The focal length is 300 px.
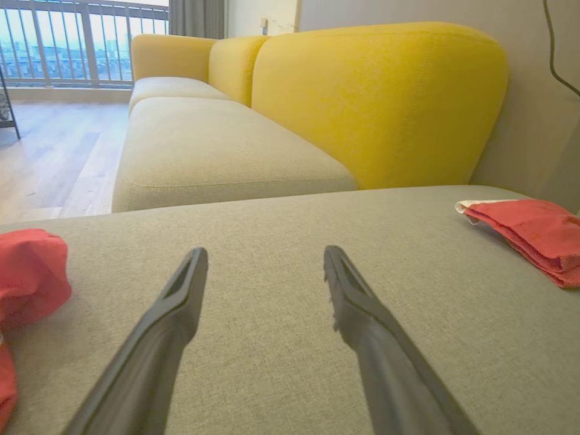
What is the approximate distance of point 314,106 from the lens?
1.007 metres

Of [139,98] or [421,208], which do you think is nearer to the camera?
[421,208]

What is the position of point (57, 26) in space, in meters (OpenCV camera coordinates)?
(-2.449, -2.027, 2.890)

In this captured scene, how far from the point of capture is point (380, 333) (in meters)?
0.074

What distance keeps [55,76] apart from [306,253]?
4113 mm

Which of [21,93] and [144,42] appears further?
[21,93]

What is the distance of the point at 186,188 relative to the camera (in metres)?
0.584

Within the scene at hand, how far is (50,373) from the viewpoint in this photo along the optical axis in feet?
0.563

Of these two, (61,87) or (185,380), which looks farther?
(61,87)

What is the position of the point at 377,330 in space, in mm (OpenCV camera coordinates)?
(22, 29, 75)

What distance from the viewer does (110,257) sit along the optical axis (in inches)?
11.03

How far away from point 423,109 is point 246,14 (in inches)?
97.82

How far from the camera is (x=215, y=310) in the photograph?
0.237 meters

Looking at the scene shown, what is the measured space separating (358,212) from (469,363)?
238 millimetres

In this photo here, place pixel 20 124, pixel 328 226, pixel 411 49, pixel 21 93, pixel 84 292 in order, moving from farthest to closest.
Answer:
1. pixel 21 93
2. pixel 20 124
3. pixel 411 49
4. pixel 328 226
5. pixel 84 292

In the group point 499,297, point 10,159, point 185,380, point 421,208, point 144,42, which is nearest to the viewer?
point 185,380

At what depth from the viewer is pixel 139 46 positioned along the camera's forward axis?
7.887 feet

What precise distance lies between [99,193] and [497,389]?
1.440m

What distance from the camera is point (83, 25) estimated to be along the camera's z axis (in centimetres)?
297.7

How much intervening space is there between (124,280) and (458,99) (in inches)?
30.04

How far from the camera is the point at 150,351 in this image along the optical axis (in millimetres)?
64

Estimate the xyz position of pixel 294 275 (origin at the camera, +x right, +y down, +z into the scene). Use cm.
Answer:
(0.5, 5.7, 28.9)

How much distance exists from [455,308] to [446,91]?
57.1 centimetres
